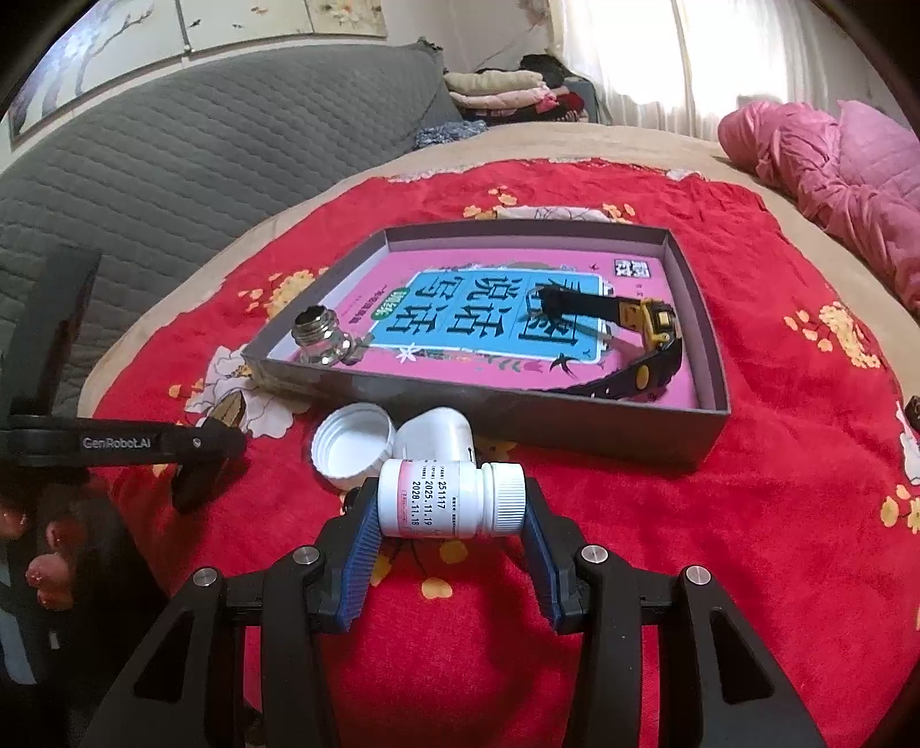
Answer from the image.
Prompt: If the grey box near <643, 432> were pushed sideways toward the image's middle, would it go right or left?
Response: left

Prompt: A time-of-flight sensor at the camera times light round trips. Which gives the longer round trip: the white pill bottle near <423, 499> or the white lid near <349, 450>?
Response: the white lid

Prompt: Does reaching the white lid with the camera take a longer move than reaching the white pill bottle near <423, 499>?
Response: yes

